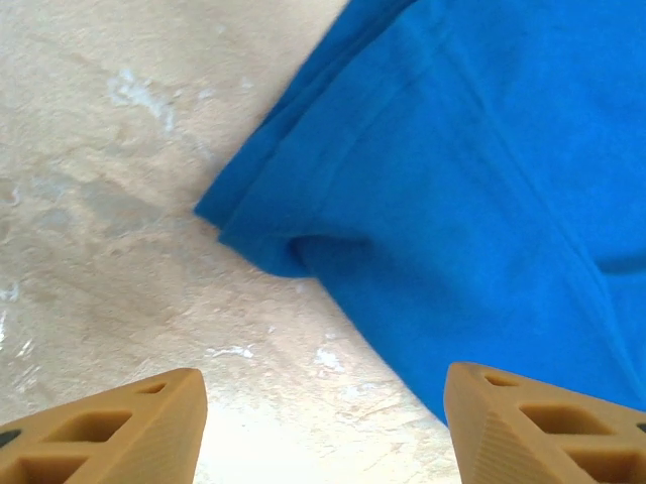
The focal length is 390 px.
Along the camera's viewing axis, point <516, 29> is 149 mm out.
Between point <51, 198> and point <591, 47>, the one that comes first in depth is point <51, 198>.
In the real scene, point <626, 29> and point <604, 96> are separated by 31 mm, point to point.
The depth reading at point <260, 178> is 115 mm.
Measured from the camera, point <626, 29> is 173 mm away.
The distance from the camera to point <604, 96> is 173 mm.
